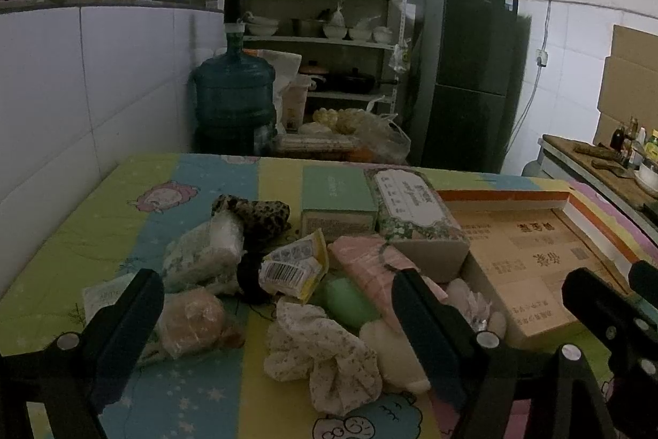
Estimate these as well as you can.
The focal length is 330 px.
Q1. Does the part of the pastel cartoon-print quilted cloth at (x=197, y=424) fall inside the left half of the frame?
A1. yes

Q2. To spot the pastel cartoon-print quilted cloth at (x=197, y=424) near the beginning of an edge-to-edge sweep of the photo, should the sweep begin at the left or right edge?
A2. left

